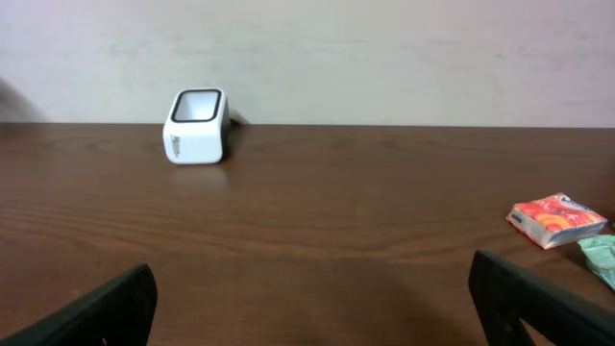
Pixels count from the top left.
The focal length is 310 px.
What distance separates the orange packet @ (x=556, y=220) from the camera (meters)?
0.317 m
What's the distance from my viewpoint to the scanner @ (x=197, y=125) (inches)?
18.2 in
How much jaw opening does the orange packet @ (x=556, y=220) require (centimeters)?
7.8 cm
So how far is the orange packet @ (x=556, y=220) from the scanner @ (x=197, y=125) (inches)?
18.0 in
